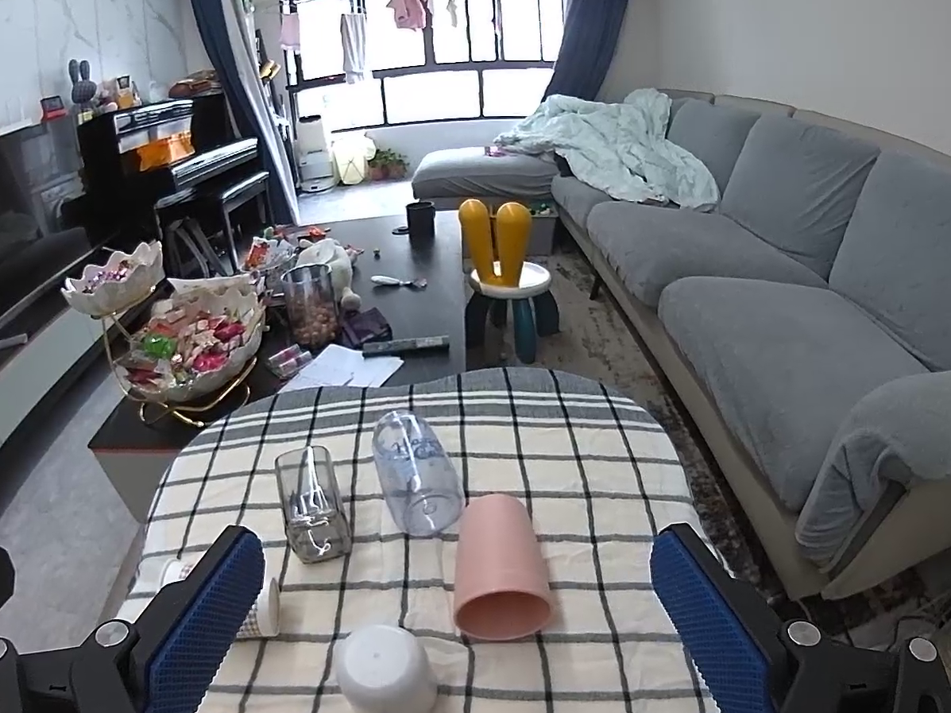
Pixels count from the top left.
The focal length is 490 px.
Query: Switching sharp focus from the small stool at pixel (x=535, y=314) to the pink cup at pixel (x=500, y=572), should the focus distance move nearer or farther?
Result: nearer
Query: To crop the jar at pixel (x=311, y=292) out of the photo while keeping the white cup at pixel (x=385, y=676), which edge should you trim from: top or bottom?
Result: top
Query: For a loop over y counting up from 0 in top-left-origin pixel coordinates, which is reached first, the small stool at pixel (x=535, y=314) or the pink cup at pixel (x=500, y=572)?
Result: the small stool
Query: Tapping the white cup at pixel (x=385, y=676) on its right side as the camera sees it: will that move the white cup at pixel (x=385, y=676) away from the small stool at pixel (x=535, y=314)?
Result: yes
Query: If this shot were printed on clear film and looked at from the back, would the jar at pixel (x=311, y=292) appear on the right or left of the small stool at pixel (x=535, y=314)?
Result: right
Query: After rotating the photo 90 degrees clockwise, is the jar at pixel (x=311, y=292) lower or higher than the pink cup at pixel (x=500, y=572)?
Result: higher
